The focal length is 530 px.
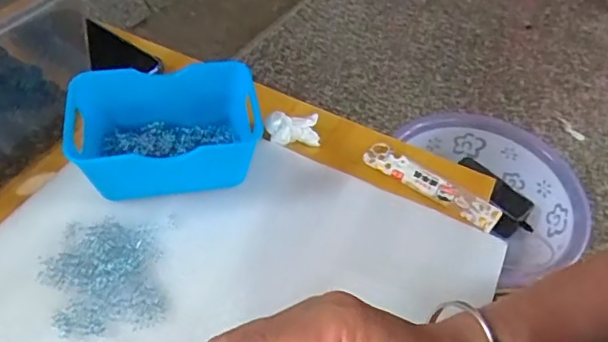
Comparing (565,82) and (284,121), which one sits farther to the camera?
(565,82)

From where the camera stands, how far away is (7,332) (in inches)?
14.63

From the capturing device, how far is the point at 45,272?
0.40 m

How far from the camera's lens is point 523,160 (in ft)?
2.72

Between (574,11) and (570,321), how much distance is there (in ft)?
4.76

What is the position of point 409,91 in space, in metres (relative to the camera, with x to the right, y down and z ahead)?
(0.266, -0.200, 1.339)

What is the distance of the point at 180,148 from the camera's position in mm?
479

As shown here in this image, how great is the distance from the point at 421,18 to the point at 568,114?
471 millimetres

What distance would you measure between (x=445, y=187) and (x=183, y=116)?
0.819 ft

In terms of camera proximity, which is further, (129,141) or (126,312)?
(129,141)

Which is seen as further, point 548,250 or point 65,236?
point 548,250

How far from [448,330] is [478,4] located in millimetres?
1427

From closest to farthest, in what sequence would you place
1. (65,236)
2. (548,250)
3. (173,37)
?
1. (65,236)
2. (548,250)
3. (173,37)

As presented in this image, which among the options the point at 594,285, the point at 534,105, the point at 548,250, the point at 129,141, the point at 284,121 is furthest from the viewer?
the point at 534,105

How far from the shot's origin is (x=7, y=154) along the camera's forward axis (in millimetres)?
457

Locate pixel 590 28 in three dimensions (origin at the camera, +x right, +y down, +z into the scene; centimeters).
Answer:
(79.8, -39.5, 148.7)

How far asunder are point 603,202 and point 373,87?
1.887 feet

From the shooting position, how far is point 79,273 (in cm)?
39.7

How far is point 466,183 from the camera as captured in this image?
1.737 feet

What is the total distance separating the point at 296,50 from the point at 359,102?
269 mm

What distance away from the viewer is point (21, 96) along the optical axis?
49.5 centimetres

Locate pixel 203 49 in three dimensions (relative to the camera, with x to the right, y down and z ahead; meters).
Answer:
(-0.291, -0.351, 1.540)

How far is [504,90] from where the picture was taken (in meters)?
1.33
